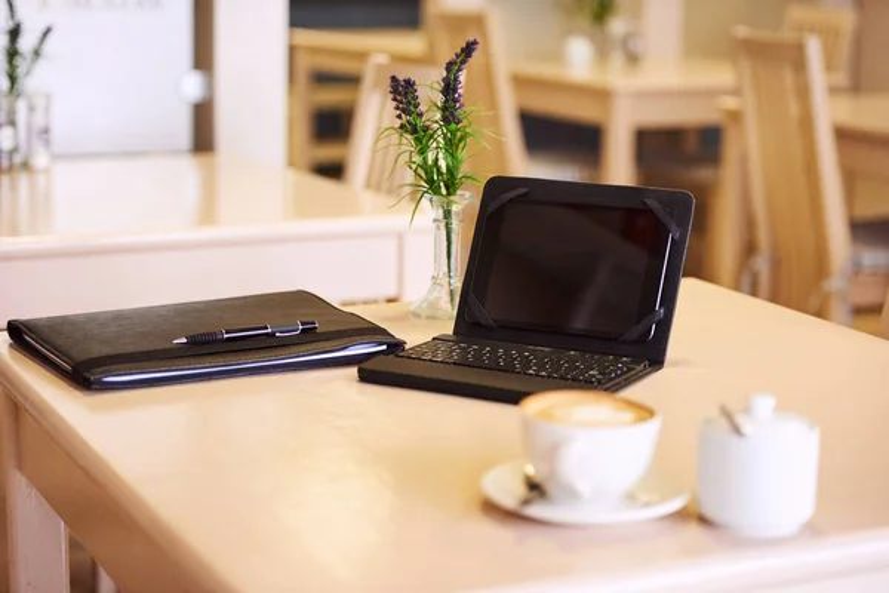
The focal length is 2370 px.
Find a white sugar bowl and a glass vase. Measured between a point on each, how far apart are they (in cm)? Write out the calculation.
White sugar bowl: at (759, 470), depth ~ 172.0 cm
Glass vase: at (445, 258), depth ~ 233.4 cm
Gap across the image ~ 28.0 cm
Depth gap = 233.4 - 172.0 = 61.4 cm
Straight-line distance = sqrt(gap across the image**2 + depth gap**2) = sqrt(28.0**2 + 61.4**2) = 67.5 cm
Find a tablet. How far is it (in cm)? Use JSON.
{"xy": [572, 267], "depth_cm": 218.3}
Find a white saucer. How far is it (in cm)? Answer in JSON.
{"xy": [583, 513], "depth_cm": 174.2}
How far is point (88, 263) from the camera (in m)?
2.841
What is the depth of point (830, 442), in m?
1.949
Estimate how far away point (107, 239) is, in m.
2.835
